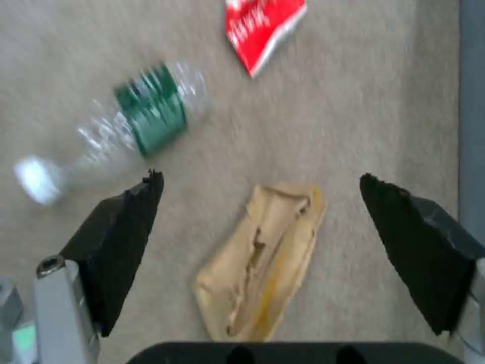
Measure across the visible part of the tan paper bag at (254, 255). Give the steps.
True size ≈ 8.7 cm
Edges: (227, 239), (300, 283)
Size in pixels = sqrt((300 - 227)^2 + (283 - 239)^2) = 85 px
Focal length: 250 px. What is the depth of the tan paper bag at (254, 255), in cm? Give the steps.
Depth = focal length * true size / size in pixels = 250 * 8.7 / 85 = 25.6 cm
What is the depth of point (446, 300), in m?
0.077
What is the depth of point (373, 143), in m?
0.389
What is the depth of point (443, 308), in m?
0.079
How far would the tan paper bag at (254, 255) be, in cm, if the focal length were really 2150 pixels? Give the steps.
Depth = focal length * true size / size in pixels = 2150 * 8.7 / 85 = 220.1 cm
